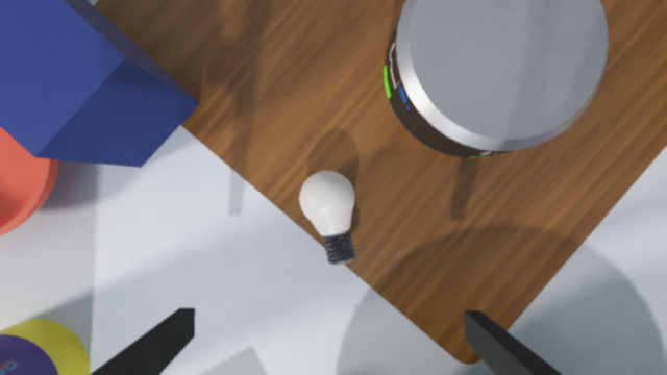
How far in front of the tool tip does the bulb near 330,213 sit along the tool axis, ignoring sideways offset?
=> 1.2 centimetres
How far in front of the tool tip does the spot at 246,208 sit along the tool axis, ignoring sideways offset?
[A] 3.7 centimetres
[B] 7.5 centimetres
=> A
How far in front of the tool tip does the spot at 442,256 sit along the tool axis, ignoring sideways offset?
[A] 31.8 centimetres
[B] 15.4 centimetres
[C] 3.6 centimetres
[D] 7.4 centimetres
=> C
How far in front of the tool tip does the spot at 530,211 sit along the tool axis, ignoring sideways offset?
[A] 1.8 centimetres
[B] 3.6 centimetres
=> B
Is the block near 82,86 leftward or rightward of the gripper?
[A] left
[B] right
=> A
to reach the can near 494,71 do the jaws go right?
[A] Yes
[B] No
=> A
